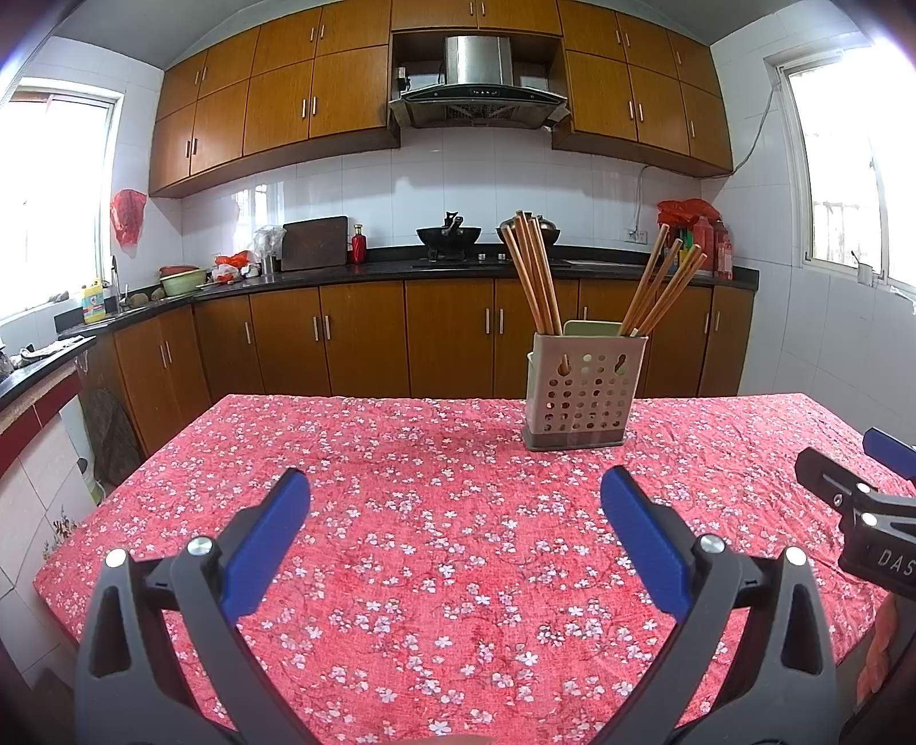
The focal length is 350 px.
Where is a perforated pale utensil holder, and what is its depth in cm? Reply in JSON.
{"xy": [577, 410], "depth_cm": 38.7}
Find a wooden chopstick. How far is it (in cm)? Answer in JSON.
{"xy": [507, 231], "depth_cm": 28.2}
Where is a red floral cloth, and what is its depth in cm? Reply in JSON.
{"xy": [456, 583], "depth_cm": 23.2}
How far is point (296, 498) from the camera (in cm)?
9.9
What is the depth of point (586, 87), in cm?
126.4
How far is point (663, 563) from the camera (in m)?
0.066
